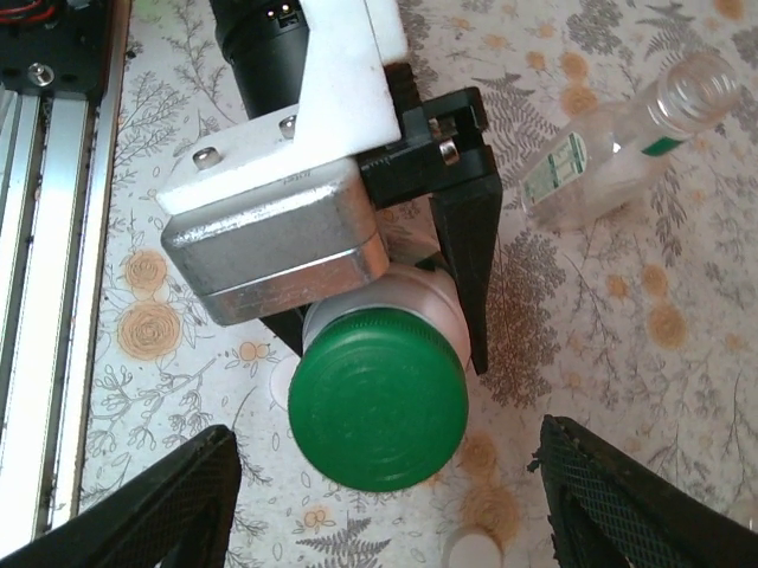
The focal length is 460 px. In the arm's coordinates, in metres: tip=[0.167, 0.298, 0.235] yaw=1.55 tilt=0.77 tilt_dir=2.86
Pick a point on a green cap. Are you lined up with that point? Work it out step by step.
Green cap: pixel (377, 408)
Going straight down, the gripper lands at: (383, 441)
Offset right in the image ≈ -0.001 m
Offset up in the image ≈ 0.007 m
Image right, in the arm's axes = (cos(yaw), sin(yaw)) = (cos(1.55), sin(1.55)) = (0.021, 1.000)
Image up, in the arm's axes = (-sin(yaw), cos(yaw)) = (-1.000, 0.021)
Move = offset right × image right + offset up × image up = -0.001 × (0.021, 1.000) + 0.007 × (-1.000, 0.021) = (-0.007, -0.001) m
Goal = tip + move = (0.167, 0.298) + (-0.007, -0.001) = (0.160, 0.297) m
Length of the move = √((-0.007)² + (-0.001)²) = 0.007 m
Lined up (within 0.02 m)? 0.007 < 0.02, so yes
